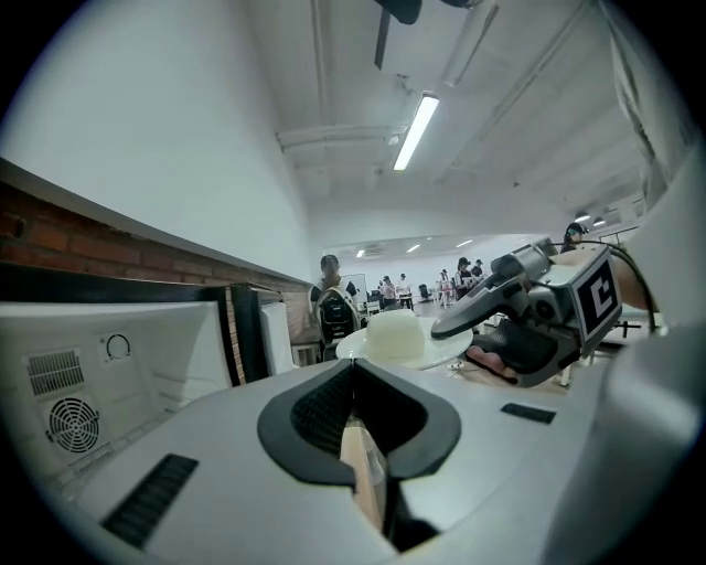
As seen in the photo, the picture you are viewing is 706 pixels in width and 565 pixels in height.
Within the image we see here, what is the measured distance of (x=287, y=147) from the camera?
1.387m

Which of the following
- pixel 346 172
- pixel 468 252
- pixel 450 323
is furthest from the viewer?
pixel 468 252

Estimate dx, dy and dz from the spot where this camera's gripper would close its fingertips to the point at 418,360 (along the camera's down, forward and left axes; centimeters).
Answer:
(2.5, 4.2, -5.8)

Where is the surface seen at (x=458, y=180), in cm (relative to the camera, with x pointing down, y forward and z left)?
(-216.4, 288.7, -225.5)

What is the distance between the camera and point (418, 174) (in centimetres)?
271.0

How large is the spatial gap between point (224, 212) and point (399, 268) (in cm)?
442.7

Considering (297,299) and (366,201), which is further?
(366,201)

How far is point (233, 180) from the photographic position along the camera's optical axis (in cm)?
64.4

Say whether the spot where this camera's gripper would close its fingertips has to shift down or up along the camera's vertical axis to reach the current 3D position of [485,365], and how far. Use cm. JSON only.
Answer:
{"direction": "down", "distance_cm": 2.9}

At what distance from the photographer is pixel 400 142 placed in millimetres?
1635

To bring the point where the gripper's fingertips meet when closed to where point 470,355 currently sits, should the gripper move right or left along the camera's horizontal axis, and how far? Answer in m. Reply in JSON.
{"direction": "right", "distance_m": 0.112}

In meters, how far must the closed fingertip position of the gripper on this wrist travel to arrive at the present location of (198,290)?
0.210

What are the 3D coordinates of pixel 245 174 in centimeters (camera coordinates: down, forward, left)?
(-60.6, 75.5, 60.5)

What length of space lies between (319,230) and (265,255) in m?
2.013

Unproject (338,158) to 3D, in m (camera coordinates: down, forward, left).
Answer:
(-1.698, 1.984, 0.196)

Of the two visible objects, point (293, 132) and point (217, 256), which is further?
point (293, 132)

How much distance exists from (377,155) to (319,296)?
2108 millimetres

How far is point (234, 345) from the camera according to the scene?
0.204 meters

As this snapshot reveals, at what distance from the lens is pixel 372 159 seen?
6.869 feet

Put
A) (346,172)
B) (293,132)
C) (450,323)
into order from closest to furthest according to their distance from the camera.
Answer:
(450,323) < (293,132) < (346,172)

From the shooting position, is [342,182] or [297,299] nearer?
[297,299]

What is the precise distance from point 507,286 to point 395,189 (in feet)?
11.206

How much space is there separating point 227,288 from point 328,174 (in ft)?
8.812

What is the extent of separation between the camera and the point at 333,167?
7.143 ft

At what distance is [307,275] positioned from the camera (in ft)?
7.855

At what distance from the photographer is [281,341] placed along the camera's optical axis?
456 millimetres

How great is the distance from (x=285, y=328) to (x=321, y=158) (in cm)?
230.5
